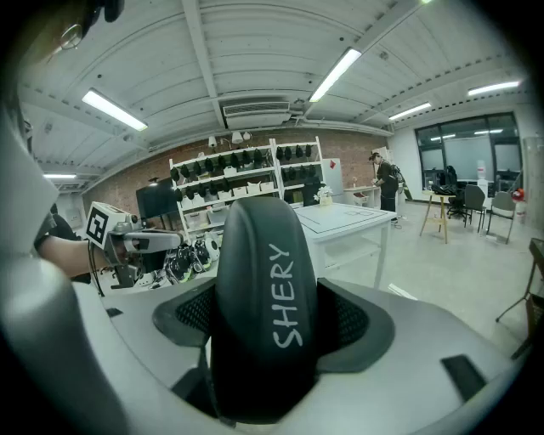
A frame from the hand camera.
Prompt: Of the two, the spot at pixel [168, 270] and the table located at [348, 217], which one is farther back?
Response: Comparing how far the spot at pixel [168, 270] and the table located at [348, 217] are from the camera, the farther is the spot at pixel [168, 270].

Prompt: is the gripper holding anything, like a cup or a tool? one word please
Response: no

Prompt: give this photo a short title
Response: fisheye view of a robotics workshop

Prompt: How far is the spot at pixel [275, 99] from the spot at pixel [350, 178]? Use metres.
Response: In the real scene, the spot at pixel [275, 99] and the spot at pixel [350, 178] are separated by 2.92 m, point to point.

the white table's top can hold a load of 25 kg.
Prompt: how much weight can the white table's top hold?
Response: 25 kg

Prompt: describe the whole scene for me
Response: it's a wide fisheye view of a bright workshop-like room with a white ceiling, strip lights and a brick wall. a dark rounded piece with white lettering fills the middle foreground, with white shelves full of dark items and a white table behind it. a person stands further back near some chairs and a large window.

